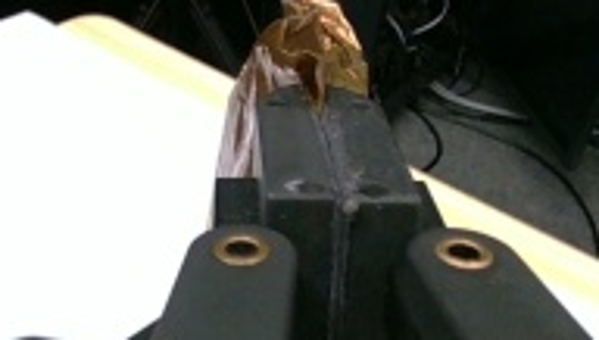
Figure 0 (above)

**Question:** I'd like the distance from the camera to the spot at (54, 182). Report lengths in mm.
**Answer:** 372mm

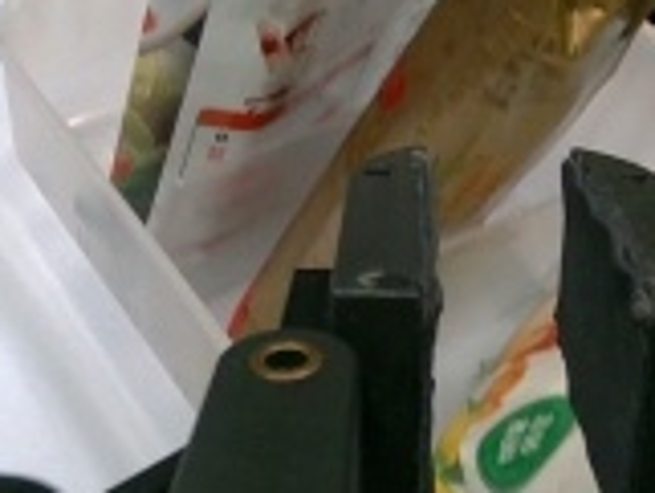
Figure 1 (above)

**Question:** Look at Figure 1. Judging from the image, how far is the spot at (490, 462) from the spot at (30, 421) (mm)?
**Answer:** 116mm

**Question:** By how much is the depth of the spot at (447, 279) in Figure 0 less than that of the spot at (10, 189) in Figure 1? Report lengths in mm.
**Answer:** 203mm

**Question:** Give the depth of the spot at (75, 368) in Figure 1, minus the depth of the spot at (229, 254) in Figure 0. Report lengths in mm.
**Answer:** 170mm

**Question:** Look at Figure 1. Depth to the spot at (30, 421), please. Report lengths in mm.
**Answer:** 230mm

